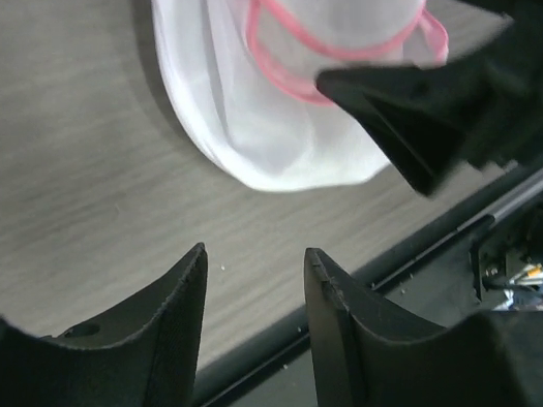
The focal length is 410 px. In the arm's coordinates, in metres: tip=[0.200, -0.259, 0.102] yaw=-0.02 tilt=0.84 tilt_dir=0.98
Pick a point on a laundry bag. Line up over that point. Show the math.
Laundry bag: at (249, 25)
Where the gripper would land: (175, 209)
Offset right in the image ~ 0.037 m
Offset up in the image ~ 0.097 m
Image right, in the arm's axes = (cos(yaw), sin(yaw)) = (cos(-0.02), sin(-0.02)) = (1.000, -0.020)
Image up, in the arm's axes = (-sin(yaw), cos(yaw)) = (0.020, 1.000)
Move = offset right * image right + offset up * image up = 0.037 * (1.000, -0.020) + 0.097 * (0.020, 1.000) = (0.039, 0.096) m
New position = tip + move = (0.200, -0.259) + (0.039, 0.096) = (0.239, -0.163) m
Length of the move = sqrt(0.039**2 + 0.096**2) = 0.104 m
Already lined up (within 0.02 m)? 0.104 >= 0.02, so no
